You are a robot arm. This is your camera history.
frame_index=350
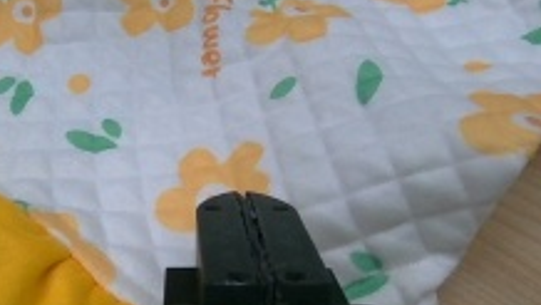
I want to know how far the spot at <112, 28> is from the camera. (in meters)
approx. 0.168 m
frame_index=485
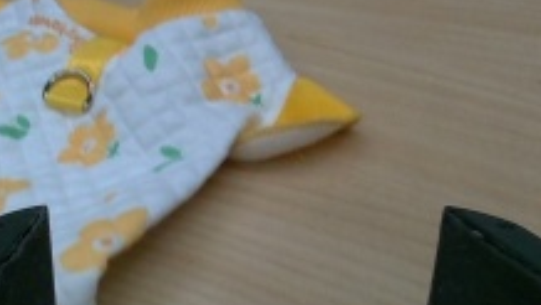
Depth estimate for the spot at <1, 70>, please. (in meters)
approx. 0.243 m
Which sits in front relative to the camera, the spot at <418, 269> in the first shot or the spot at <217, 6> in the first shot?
the spot at <418, 269> in the first shot
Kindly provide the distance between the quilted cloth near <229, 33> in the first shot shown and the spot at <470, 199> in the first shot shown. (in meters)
approx. 0.082 m
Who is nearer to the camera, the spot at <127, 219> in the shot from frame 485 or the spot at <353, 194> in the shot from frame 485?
the spot at <127, 219> in the shot from frame 485
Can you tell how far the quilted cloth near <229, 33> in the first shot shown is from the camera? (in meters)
approx. 0.164 m
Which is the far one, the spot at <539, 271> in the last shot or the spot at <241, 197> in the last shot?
the spot at <241, 197> in the last shot
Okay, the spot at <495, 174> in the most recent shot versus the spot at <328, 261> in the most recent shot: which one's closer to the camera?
the spot at <328, 261> in the most recent shot
